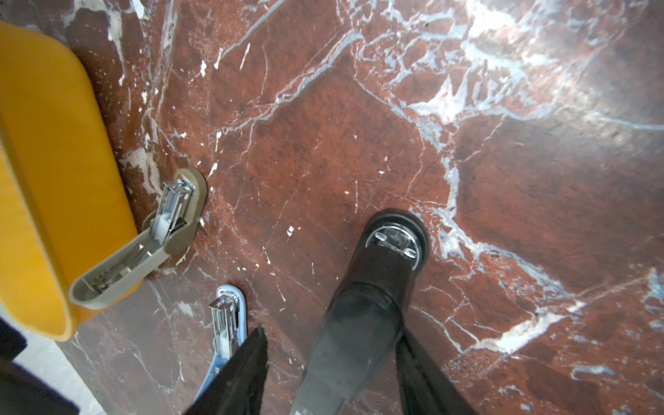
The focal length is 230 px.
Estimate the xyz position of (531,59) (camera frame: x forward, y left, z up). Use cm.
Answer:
(9.6, -8.3, 5.7)

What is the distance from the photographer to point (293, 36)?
5.12 inches

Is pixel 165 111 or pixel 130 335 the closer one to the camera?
pixel 165 111

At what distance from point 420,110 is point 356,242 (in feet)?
0.254

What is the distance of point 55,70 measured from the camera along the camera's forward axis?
0.178 metres

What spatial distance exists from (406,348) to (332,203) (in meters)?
0.084

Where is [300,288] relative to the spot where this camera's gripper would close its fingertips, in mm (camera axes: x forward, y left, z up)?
(77, 22, -6)

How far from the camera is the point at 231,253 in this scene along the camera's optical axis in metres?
0.190

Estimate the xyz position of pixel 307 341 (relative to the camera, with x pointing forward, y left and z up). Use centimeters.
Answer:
(18.1, 1.8, -9.8)

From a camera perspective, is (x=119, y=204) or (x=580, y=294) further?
(x=119, y=204)

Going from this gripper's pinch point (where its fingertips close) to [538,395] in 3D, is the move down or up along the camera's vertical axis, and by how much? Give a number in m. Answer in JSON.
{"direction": "down", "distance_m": 0.045}

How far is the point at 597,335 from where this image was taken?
11.0 centimetres

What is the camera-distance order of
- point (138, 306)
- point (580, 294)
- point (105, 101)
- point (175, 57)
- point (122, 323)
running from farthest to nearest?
point (122, 323) → point (138, 306) → point (105, 101) → point (175, 57) → point (580, 294)

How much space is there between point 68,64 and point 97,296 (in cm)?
17.2

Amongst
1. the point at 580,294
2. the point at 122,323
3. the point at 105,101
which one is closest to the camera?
the point at 580,294

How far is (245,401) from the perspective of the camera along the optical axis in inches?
2.94

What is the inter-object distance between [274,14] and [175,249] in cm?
17.4

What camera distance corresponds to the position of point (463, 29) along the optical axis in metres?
0.102

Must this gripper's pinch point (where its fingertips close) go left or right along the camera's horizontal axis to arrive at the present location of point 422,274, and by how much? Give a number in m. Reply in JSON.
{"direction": "right", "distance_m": 0.053}

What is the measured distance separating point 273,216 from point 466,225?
0.119 m

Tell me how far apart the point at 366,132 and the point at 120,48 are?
0.207m

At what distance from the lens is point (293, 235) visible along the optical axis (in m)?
0.162

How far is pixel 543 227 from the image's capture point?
0.353 ft

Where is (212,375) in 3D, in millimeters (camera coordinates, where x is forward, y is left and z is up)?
(197, 101, -134)

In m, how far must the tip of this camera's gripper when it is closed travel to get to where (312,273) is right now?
0.071

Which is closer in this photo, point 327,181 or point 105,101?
point 327,181

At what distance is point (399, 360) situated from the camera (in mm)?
87
